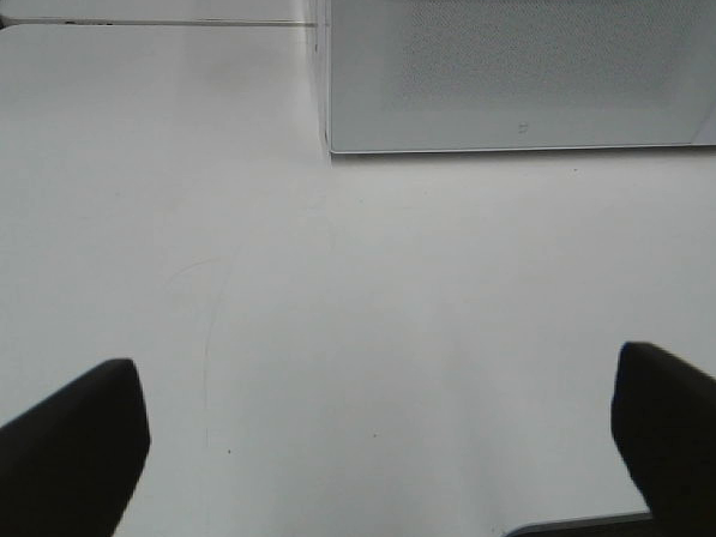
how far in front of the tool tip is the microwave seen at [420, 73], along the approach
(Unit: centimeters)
about 38.9 cm
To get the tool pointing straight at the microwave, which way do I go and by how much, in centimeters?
right 3.6 cm, then up 4.2 cm
